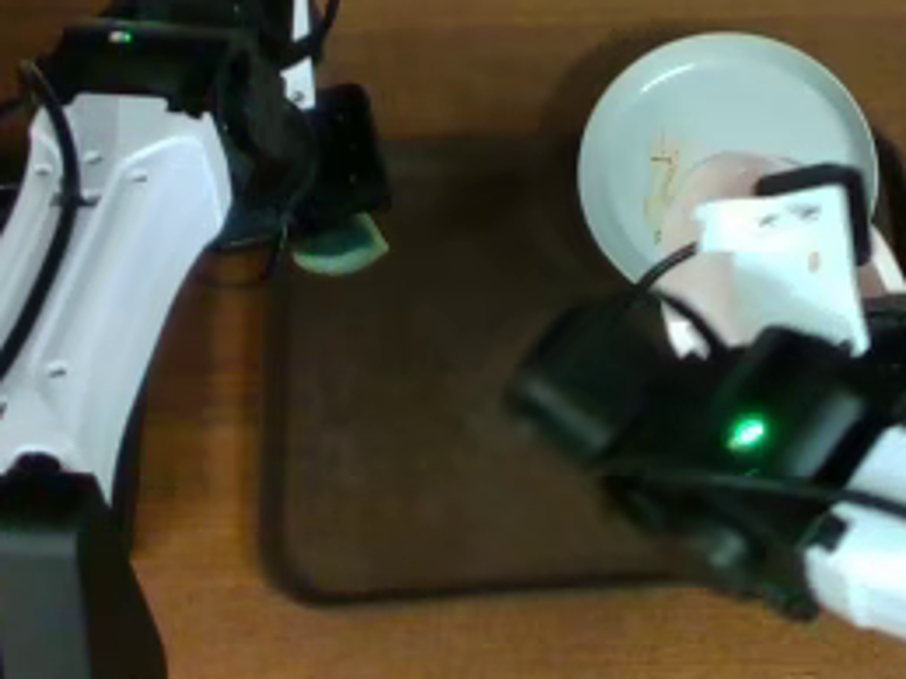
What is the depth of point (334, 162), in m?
0.792
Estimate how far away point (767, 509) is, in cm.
49.3
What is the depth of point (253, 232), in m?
0.791
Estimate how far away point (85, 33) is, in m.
0.621
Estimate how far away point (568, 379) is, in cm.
57.2
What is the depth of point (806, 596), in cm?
52.1
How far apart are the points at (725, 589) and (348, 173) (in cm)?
36.1
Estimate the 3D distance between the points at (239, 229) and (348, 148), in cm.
6.7
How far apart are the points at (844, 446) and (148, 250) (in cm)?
25.3
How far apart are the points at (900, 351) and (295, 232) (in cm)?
32.5
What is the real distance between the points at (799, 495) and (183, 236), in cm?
25.3
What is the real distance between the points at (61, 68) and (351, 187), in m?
0.202
